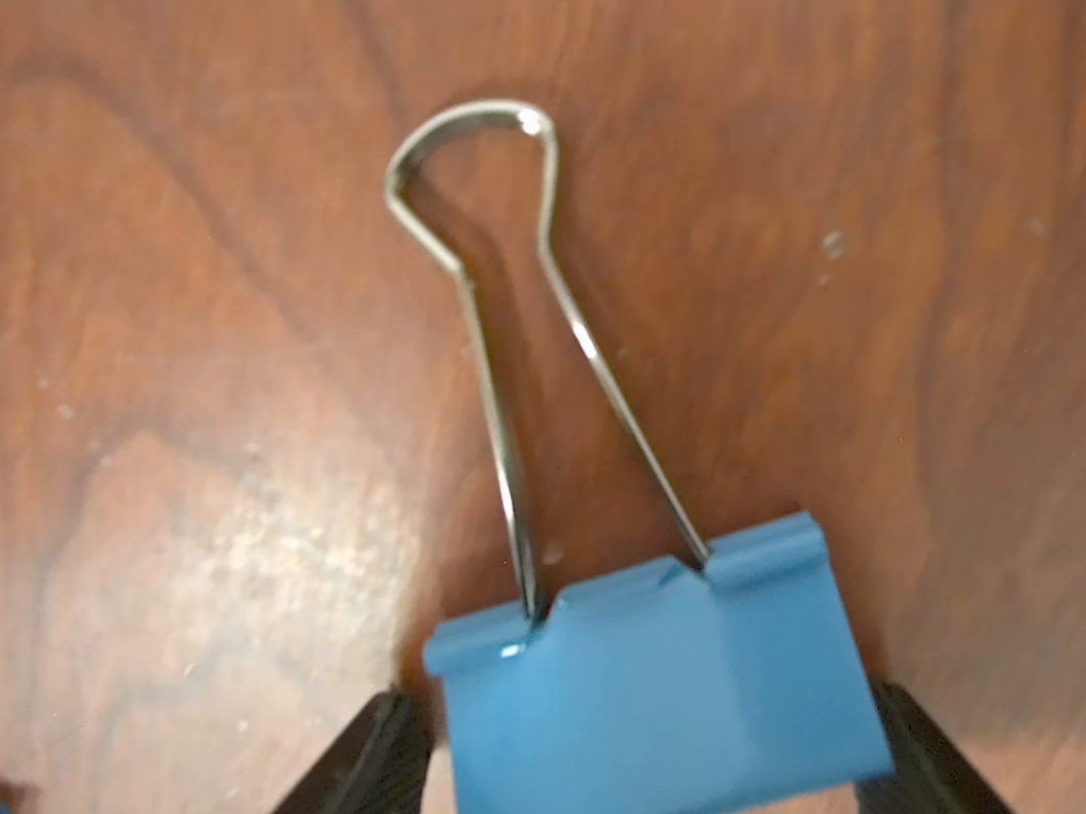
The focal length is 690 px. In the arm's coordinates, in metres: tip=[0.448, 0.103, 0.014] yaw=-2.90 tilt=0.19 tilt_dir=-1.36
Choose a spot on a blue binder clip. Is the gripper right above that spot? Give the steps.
Blue binder clip: pixel (669, 699)
Spot straight below the gripper: (647, 735)
Gap right in the image ~ 0.002 m
Gap up in the image ~ 0.016 m
Image right, in the arm's axes = (cos(yaw), sin(yaw)) = (cos(-2.90), sin(-2.90)) = (-0.971, -0.239)
Image up, in the arm's axes = (-sin(yaw), cos(yaw)) = (0.239, -0.971)
Move = gap right * image right + gap up * image up = 0.002 * (-0.971, -0.239) + 0.016 * (0.239, -0.971) = (0.002, -0.016) m
Goal = tip + move = (0.448, 0.103) + (0.002, -0.016) = (0.450, 0.087) m
Length of the move = sqrt(0.002**2 + (-0.016)**2) = 0.016 m
Lined up (within 0.02 m)? 0.016 < 0.02, so yes
